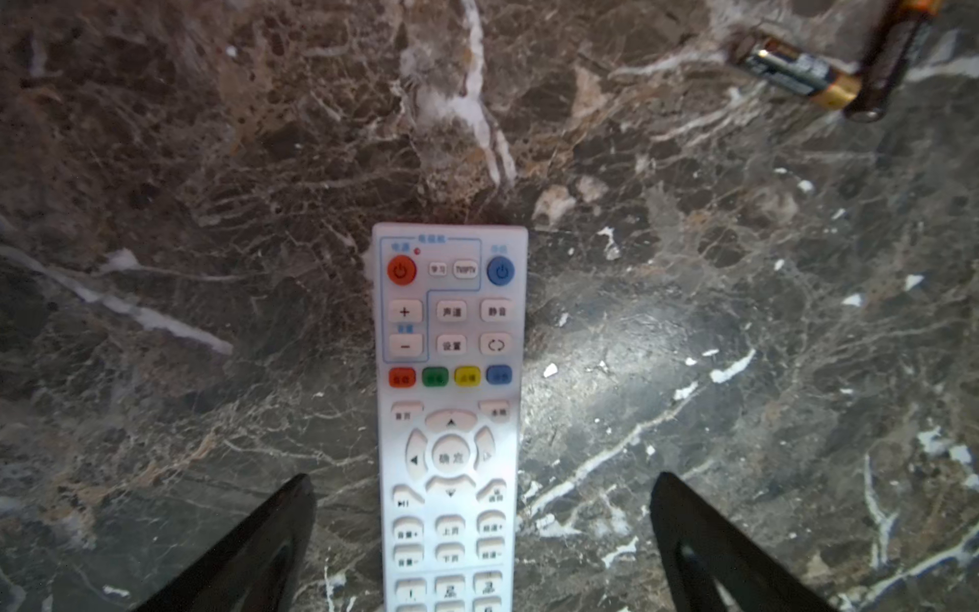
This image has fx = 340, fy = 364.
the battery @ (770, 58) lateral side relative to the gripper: right
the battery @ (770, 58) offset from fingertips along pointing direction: 7.2 centimetres
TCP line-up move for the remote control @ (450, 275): left by 0.8 centimetres, up by 4.4 centimetres
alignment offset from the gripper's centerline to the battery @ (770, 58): right by 9.8 centimetres, up by 10.2 centimetres
